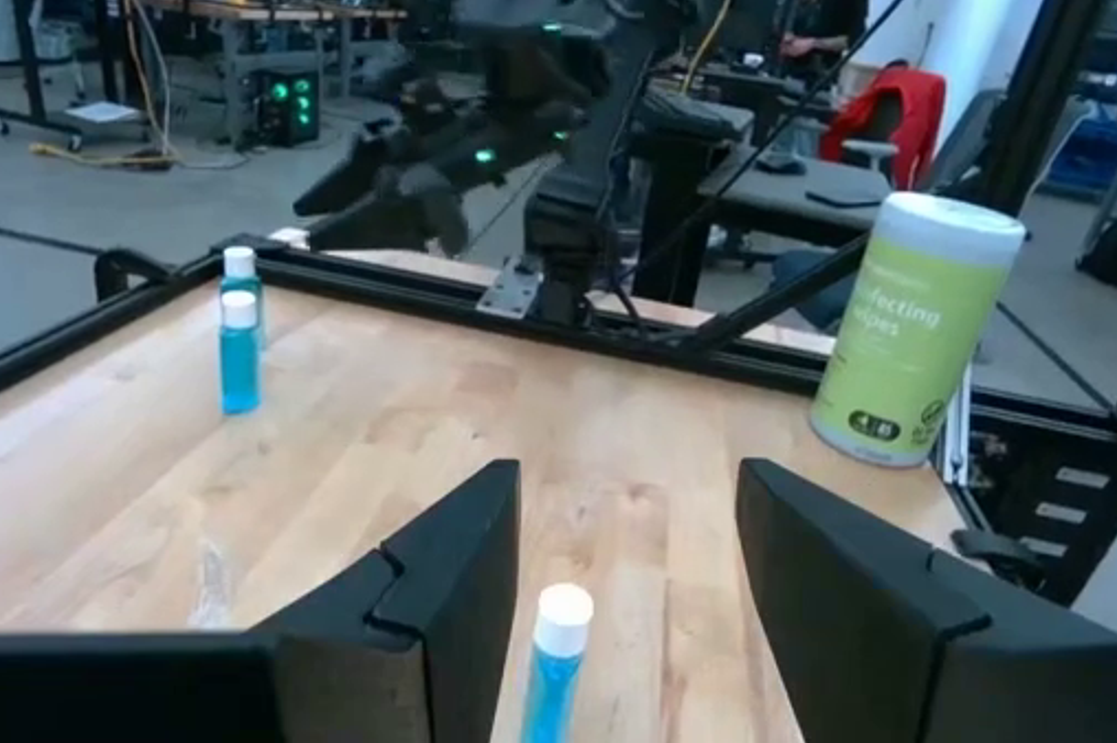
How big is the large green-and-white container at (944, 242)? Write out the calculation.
Actual size ≈ 22.3 cm
Edge pixels: (858, 458), (960, 203)
Size in the image = √((960 - 858)² + (458 - 203)²) = 275 px
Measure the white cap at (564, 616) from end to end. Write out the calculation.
Actual size ≈ 3.0 cm
Edge pixels: (559, 656), (569, 582)
Size in the image = √((569 - 559)² + (656 - 582)²) = 75 px
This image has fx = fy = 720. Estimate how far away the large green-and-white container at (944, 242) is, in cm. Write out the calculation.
Depth = focal length × actual size / size in the image = 720 × 22.3 / 275 = 58.4 cm
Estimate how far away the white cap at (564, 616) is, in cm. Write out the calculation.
Depth = focal length × actual size / size in the image = 720 × 3.0 / 75 = 28.8 cm
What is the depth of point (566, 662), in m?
0.30
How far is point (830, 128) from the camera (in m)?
3.57
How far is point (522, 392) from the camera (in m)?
0.63
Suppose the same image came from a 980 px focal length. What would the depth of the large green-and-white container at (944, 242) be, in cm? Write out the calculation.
Depth = focal length × actual size / size in the image = 980 × 22.3 / 275 = 79.5 cm
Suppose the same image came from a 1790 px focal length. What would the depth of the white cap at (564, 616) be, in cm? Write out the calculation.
Depth = focal length × actual size / size in the image = 1790 × 3.0 / 75 = 71.6 cm
